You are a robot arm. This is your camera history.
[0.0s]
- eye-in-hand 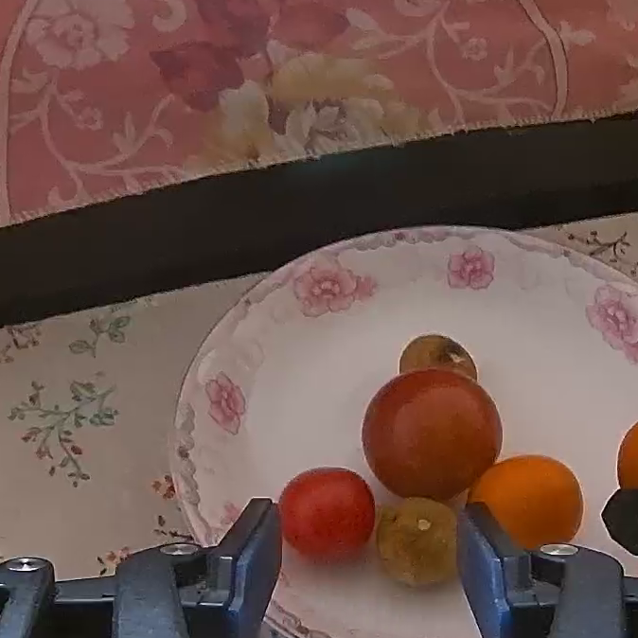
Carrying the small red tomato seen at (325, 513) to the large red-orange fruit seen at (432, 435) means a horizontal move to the right in the frame.
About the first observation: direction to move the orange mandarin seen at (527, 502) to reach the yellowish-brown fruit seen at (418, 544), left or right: left
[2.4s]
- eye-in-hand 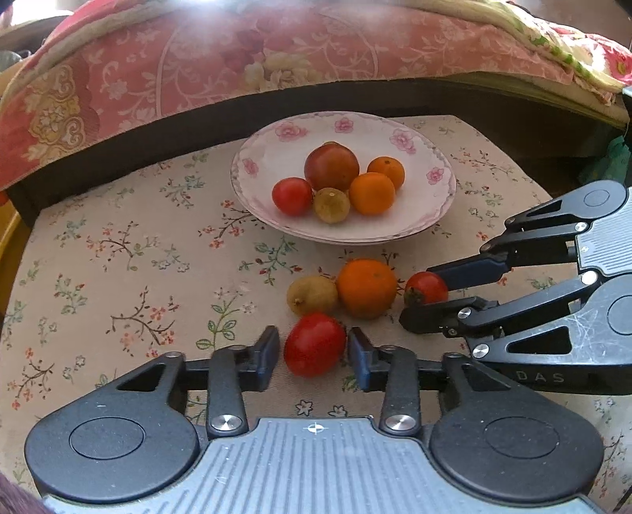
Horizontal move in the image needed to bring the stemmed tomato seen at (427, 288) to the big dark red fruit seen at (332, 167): left.
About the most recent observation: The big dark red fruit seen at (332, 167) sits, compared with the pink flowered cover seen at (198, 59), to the right in the photo.
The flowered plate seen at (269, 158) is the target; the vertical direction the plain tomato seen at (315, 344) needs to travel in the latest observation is up.
